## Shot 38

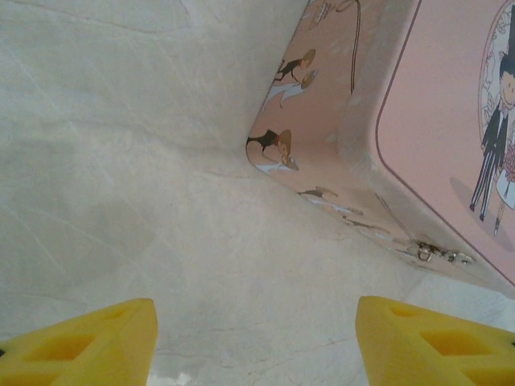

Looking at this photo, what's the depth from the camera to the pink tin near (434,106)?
approximately 13.5 cm
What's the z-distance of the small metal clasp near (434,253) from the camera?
approximately 19.6 cm
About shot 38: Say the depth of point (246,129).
approximately 18.3 cm
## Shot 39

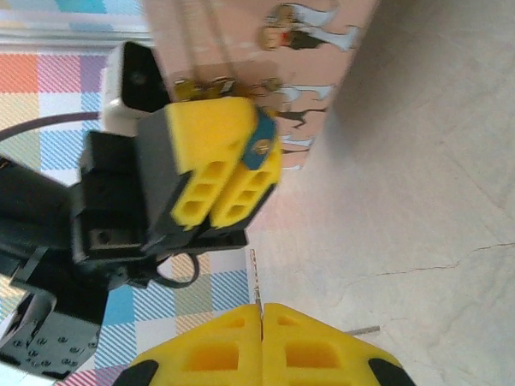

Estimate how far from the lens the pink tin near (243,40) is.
approximately 13.4 cm
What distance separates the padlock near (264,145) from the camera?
approximately 15.0 cm
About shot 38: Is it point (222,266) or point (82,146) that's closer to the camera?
point (82,146)
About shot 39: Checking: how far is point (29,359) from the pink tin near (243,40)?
approximately 27.1 cm
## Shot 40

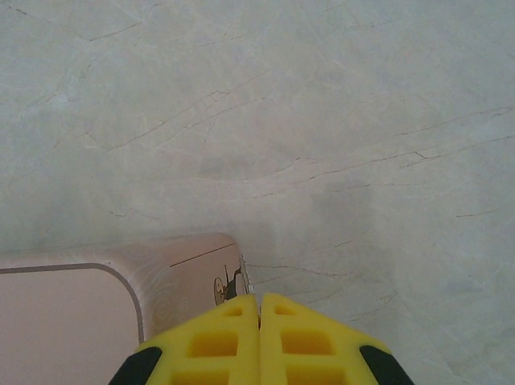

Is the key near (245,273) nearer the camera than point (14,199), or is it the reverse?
the key near (245,273)
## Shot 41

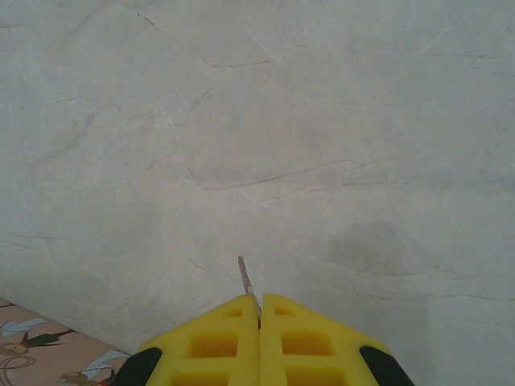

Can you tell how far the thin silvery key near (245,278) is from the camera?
approximately 14.8 cm
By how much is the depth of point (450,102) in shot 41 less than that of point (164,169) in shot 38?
2.3 cm
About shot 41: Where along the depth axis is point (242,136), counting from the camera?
approximately 16.3 cm
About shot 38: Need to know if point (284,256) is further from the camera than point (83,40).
yes
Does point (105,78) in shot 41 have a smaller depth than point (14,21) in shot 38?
no
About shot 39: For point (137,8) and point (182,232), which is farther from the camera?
point (137,8)
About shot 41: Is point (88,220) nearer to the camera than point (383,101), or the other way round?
point (383,101)
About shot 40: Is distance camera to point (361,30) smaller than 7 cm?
no
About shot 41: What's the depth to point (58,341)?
approximately 16.1 cm
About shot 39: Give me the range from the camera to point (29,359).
approximately 24.6 cm
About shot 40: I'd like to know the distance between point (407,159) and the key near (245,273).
approximately 9.4 cm
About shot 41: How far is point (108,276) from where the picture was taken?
approximately 17.6 cm
